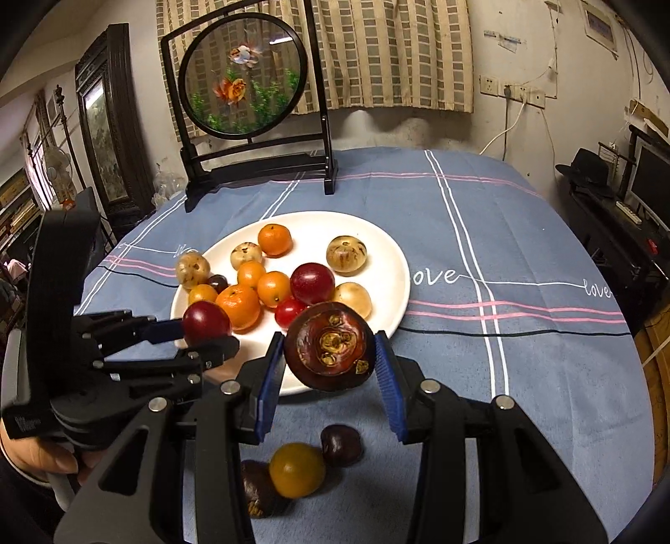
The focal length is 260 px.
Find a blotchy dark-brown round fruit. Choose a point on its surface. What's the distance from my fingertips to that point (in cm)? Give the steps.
Where the fingertips would meet: at (333, 344), depth ≈ 12.9 cm
Blotchy dark-brown round fruit: at (329, 344), depth ≈ 10.6 cm
Ahead = object depth - fingertip depth = 10.6 - 12.9 = -2.3 cm
Right of the fingertips ≈ -0.2 cm
Down from the fingertips ≈ -0.6 cm
Distance = √(ahead² + right² + down²) = √((-2.3)² + (-0.2)² + (-0.6)²) = 2.4 cm
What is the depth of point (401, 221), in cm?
35.6
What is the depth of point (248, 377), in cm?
8.1
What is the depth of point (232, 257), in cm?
29.6
